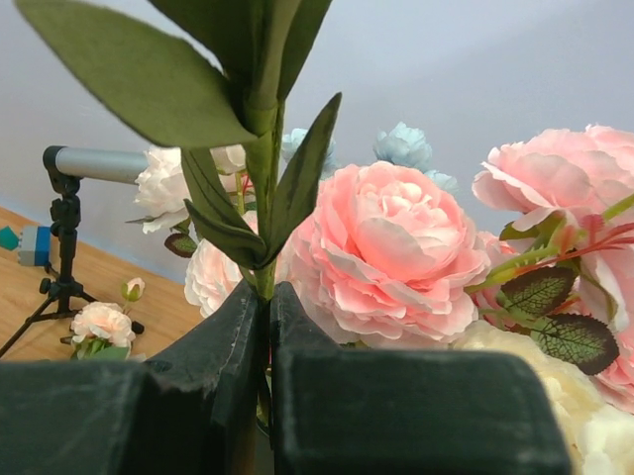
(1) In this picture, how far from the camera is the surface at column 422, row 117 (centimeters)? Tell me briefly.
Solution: About 55.1 cm.
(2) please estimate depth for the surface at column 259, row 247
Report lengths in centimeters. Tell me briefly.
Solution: Roughly 10.7 cm.
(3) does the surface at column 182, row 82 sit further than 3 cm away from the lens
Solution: yep
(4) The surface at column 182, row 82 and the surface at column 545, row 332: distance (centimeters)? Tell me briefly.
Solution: I get 15.5 cm.
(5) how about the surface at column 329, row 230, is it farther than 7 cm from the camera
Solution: yep
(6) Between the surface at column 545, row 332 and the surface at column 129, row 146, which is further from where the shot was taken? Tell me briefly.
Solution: The surface at column 129, row 146 is more distant.
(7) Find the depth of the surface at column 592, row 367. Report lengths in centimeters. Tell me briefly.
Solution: About 16.8 cm from the camera.
